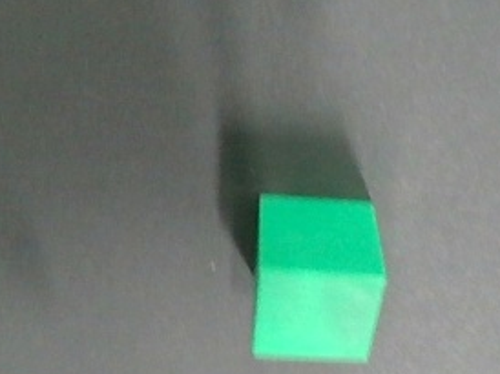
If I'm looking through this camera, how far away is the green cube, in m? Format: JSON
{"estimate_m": 0.196}
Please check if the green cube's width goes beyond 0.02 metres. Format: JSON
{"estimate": true}
